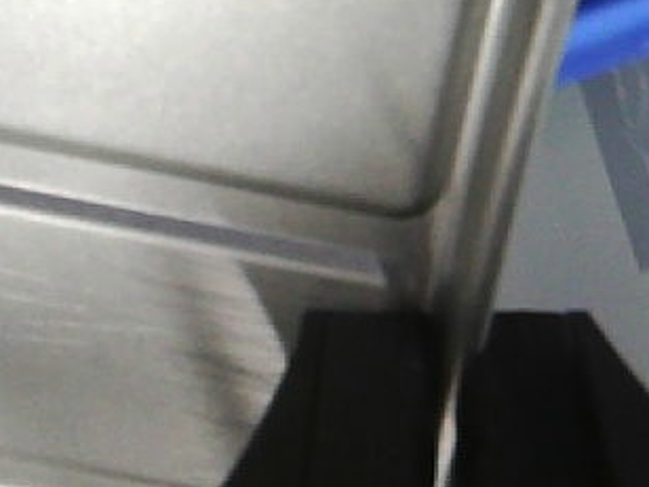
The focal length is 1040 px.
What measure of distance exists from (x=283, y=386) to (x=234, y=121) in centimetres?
3.6

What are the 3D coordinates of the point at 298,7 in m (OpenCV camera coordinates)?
(-0.003, -0.027, 0.119)

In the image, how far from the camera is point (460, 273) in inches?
4.63

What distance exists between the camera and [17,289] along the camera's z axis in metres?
0.137

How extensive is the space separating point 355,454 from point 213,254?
0.149ft

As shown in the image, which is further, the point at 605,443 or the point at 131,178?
the point at 131,178

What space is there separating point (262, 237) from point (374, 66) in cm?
2.5

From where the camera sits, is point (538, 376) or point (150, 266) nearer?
point (538, 376)

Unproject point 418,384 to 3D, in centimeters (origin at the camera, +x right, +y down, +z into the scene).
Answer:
(0.9, 1.3, 10.0)

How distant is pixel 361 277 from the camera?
0.123 metres

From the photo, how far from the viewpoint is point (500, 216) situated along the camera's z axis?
0.383 ft

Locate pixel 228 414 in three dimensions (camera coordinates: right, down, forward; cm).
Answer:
(-1.2, 2.2, 14.0)

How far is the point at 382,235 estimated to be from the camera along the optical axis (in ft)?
0.401

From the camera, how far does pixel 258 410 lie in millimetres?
139

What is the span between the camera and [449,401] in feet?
0.368

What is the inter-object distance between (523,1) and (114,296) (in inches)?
2.46

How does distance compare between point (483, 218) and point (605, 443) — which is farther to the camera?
point (483, 218)

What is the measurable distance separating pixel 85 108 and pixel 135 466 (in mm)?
49

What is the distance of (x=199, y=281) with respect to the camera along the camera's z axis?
0.430 ft

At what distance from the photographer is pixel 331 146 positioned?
0.122 meters
